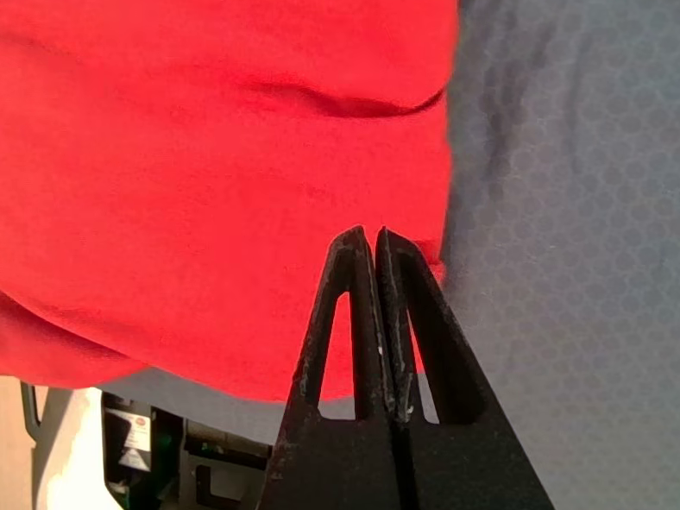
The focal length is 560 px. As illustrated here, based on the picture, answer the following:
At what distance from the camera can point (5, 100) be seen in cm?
16.4

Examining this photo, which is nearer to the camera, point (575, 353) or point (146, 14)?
point (146, 14)

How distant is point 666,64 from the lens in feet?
0.56

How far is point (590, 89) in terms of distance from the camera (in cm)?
17.7

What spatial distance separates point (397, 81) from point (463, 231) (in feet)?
0.23

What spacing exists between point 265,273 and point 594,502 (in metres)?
0.19

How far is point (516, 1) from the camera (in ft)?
0.56

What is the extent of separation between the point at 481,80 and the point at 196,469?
2.279 ft

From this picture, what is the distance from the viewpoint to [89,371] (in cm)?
22.0

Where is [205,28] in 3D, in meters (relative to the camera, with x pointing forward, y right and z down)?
(0.148, -0.036, -0.061)

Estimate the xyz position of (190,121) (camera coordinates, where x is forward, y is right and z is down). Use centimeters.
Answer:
(16.0, -4.4, -3.9)

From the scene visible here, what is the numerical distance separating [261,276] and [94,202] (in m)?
0.06

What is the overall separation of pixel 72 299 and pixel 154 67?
9.1cm

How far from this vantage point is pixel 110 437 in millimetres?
751

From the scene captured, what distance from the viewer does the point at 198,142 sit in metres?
0.16

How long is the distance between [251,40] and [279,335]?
0.09m

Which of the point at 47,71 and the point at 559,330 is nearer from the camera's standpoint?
the point at 47,71

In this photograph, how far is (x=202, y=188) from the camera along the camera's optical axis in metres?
0.17

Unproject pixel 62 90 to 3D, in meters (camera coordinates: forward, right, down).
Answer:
(0.161, -0.082, -0.049)

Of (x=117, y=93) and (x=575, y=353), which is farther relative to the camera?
(x=575, y=353)

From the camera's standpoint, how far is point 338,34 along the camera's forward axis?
0.479 ft
